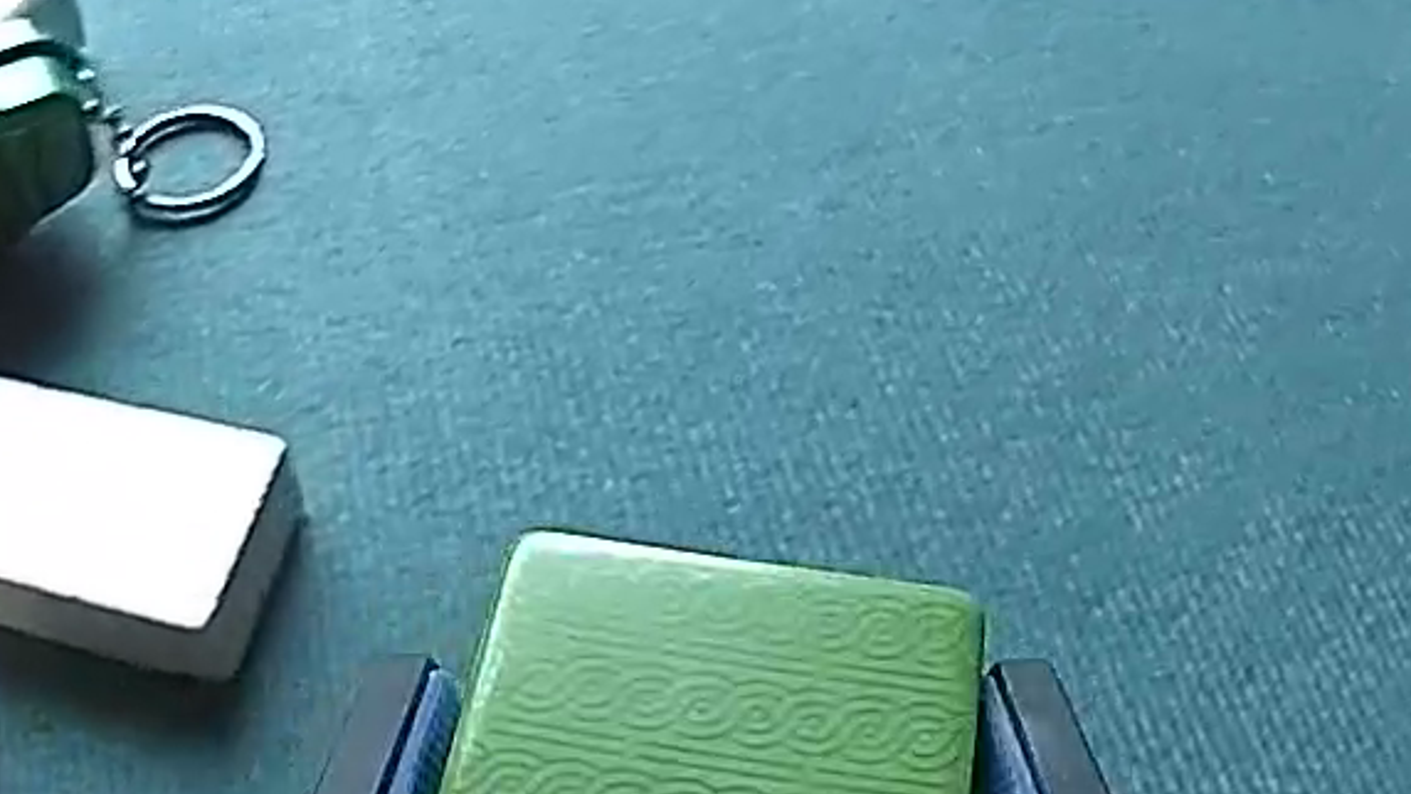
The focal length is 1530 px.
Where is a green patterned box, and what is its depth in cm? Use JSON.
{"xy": [691, 758], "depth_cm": 10.5}
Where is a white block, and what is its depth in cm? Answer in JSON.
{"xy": [48, 514], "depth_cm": 17.9}
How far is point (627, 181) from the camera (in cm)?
24.3
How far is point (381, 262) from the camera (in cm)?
22.9
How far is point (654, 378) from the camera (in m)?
0.21
